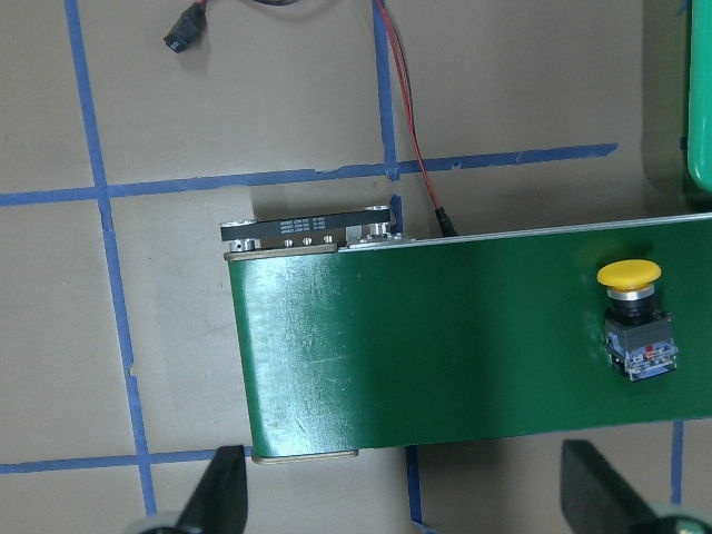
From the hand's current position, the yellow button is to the right.
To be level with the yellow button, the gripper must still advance 19.5 cm.
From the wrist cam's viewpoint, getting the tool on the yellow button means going up.
